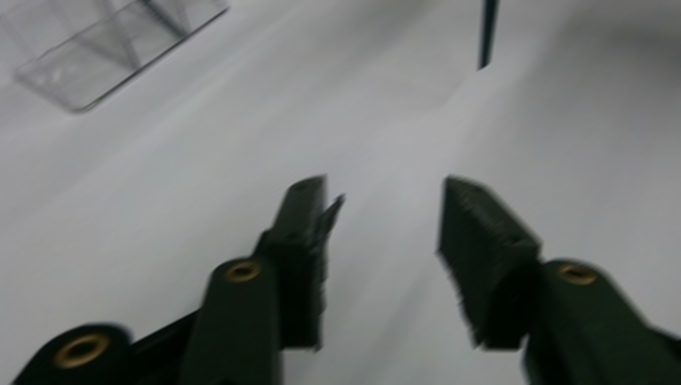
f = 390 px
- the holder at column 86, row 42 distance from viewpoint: 20.0 cm
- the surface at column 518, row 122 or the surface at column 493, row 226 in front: the surface at column 493, row 226
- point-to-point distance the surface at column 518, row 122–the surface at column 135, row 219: 21.8 cm
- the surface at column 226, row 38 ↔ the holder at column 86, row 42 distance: 8.3 cm
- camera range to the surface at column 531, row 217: 19.8 cm
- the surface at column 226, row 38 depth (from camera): 25.7 cm
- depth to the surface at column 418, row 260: 18.2 cm
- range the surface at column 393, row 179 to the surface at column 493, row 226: 13.1 cm
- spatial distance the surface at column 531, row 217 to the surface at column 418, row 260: 6.7 cm
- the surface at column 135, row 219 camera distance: 18.5 cm
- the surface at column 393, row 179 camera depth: 20.5 cm
